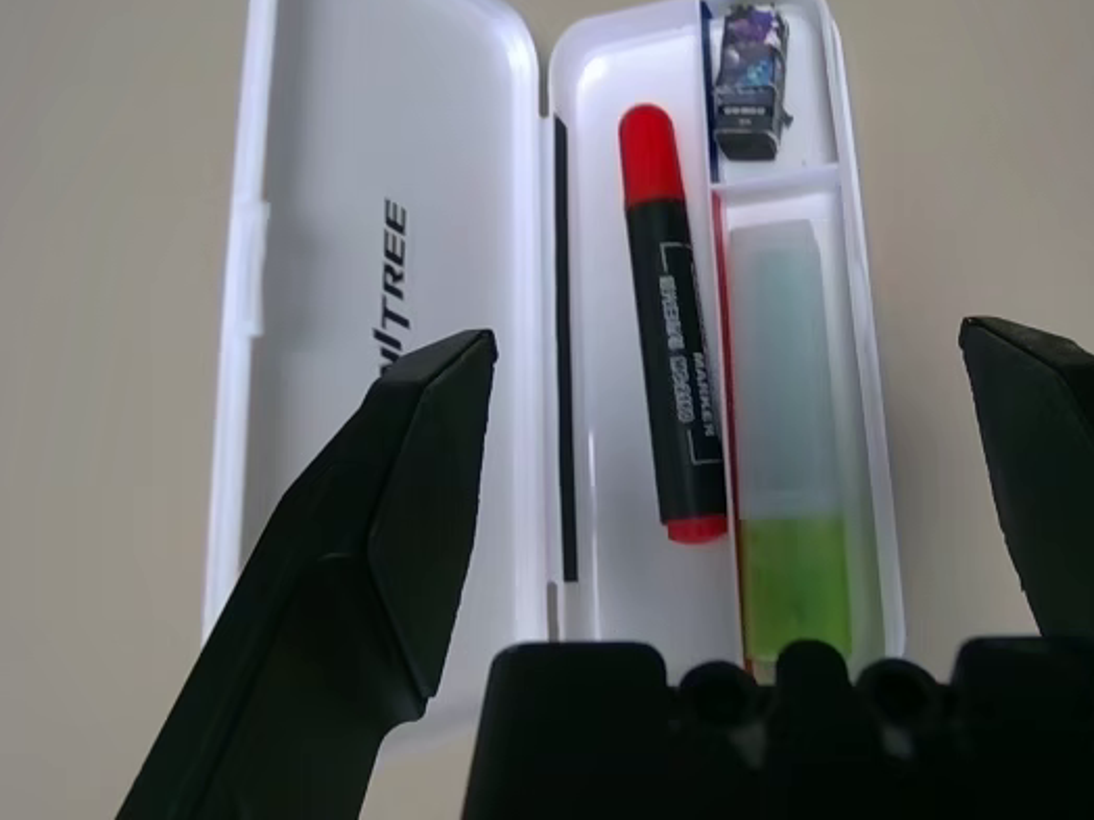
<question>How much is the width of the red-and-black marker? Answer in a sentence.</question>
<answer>My estimate is 1.6 cm.</answer>
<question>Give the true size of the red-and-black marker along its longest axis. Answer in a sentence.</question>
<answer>I make the red-and-black marker about 12.5 cm.</answer>
